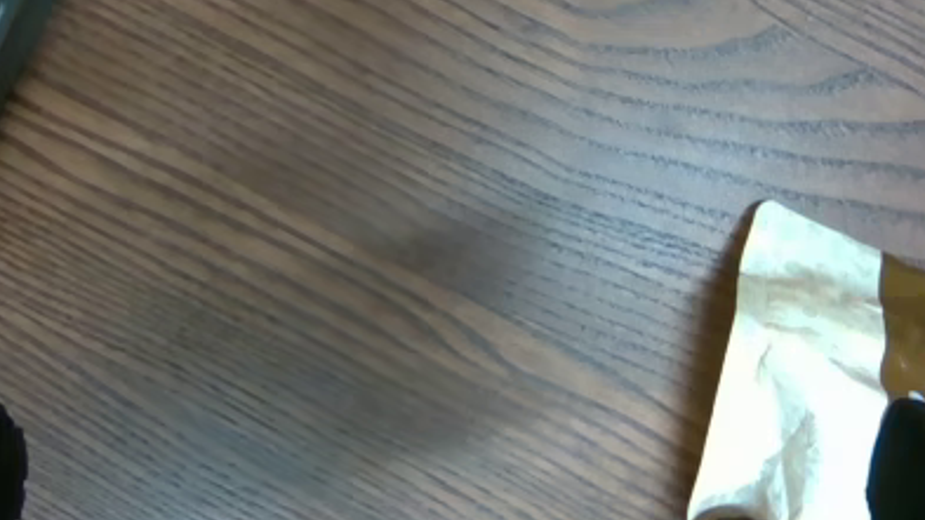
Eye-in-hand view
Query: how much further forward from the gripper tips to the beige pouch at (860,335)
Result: Approx. 11.2 centimeters.
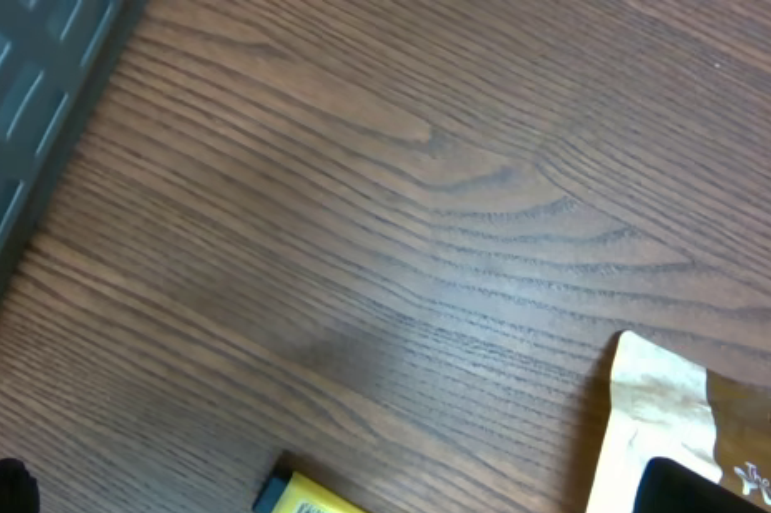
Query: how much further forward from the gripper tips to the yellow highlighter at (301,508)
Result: Approx. 9.3 centimeters.
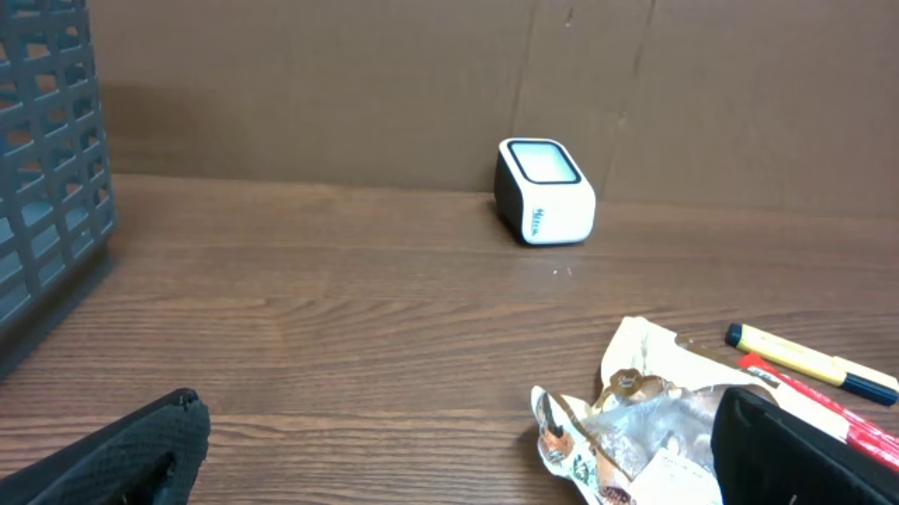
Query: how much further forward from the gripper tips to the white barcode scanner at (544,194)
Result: Approx. 39.5 centimeters.
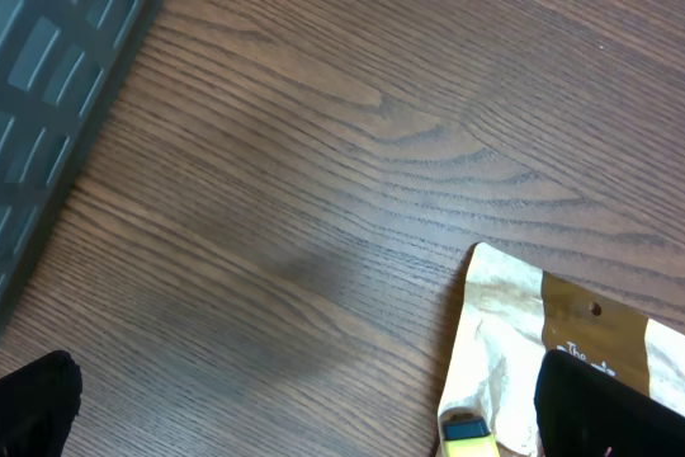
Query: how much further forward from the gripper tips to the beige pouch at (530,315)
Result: Approx. 11.2 centimeters.
